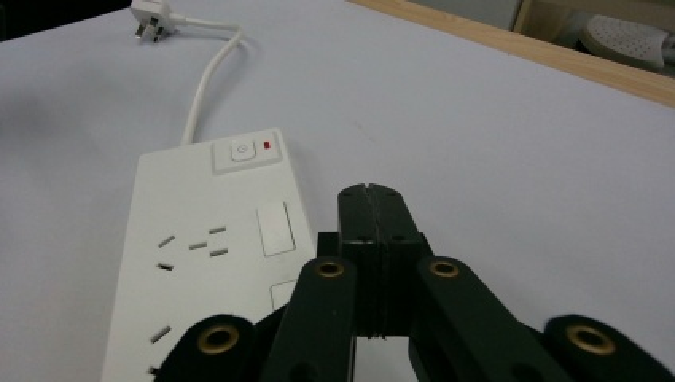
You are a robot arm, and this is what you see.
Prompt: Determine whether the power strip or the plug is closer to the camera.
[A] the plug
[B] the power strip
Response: B

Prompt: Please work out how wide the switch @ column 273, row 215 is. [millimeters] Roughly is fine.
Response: 13 mm.

